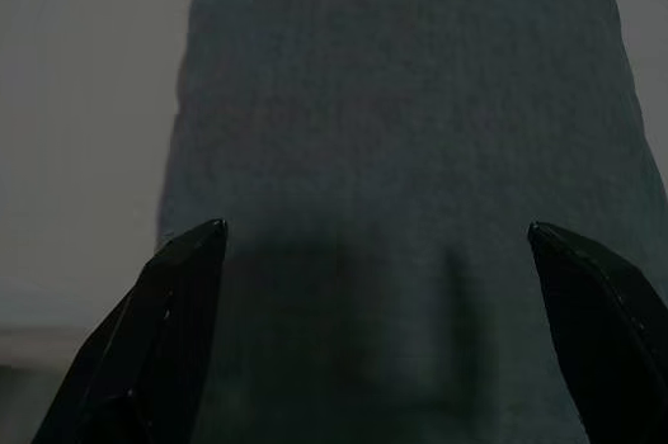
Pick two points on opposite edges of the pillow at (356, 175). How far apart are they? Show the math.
Actual span ~ 21.3 cm
Opposite edges: (165, 175), (659, 175)
Apparent span = 659 - 165 = 494 px
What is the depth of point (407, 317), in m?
0.174
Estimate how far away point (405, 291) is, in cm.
17.7
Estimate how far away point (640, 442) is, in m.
0.072
